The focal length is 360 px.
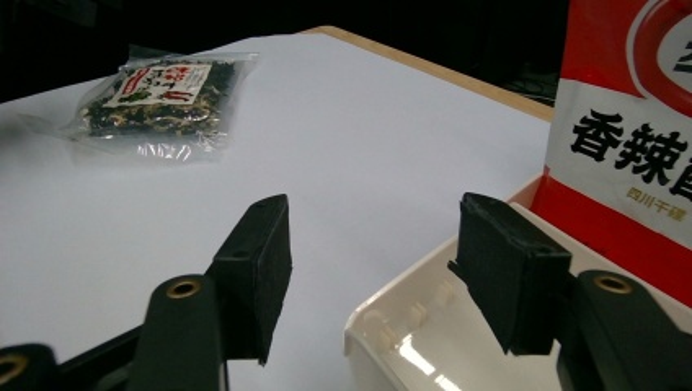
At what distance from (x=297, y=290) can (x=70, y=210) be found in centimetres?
22.4

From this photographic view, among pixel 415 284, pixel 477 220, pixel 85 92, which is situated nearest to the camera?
pixel 477 220

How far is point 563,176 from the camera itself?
0.727 feet

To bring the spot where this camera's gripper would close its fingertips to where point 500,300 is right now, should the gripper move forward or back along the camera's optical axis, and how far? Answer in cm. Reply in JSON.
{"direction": "back", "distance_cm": 3.4}

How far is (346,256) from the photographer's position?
266 mm

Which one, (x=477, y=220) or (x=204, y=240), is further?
(x=204, y=240)

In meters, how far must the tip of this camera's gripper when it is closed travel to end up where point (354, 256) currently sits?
0.159

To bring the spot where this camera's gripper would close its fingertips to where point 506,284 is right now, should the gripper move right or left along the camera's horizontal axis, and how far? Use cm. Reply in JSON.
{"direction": "right", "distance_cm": 2.6}

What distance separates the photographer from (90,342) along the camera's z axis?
22.1cm

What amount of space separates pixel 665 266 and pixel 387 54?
48.6cm

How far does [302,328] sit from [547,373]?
0.144m

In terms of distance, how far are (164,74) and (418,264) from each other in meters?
0.434

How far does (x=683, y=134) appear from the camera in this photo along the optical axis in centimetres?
16.5

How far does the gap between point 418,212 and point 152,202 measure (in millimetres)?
234

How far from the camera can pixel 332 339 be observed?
220 mm

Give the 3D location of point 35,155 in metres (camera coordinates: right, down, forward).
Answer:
(-0.328, -0.042, 0.372)

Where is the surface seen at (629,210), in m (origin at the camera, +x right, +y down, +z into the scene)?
(0.153, 0.008, 0.189)

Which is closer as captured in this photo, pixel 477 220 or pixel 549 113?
pixel 477 220

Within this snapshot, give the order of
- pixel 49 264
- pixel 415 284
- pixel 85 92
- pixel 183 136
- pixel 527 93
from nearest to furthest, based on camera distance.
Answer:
pixel 415 284 → pixel 49 264 → pixel 183 136 → pixel 85 92 → pixel 527 93

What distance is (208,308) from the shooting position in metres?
0.060

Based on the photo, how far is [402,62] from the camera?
54.5 centimetres

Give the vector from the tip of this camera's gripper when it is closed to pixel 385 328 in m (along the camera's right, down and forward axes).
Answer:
(0.014, 0.067, 0.085)

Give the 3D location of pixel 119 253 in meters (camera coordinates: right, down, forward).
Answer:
(-0.175, 0.045, 0.273)

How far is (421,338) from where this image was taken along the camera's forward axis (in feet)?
0.699

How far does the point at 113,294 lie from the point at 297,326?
13.5 centimetres

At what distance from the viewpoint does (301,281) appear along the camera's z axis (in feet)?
0.824

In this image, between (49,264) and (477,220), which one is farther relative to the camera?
(49,264)
